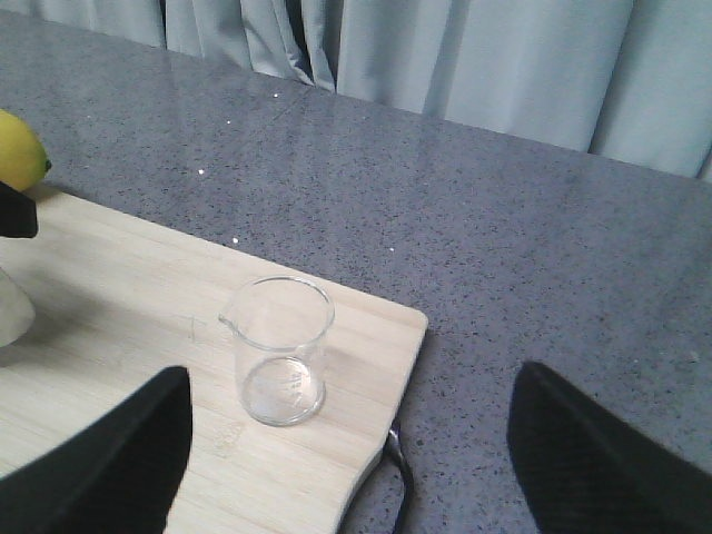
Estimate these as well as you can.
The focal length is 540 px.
1. How much distance separates the camera from the spot at <536, 253>? Report lengths in centimetres.
44.1 cm
2. Which is the more distant of the spot at <159, 283> and the spot at <136, 35>?
The spot at <136, 35>
3. Which sits in front relative to the camera, the spot at <361, 134> or the spot at <313, 357>?
The spot at <313, 357>
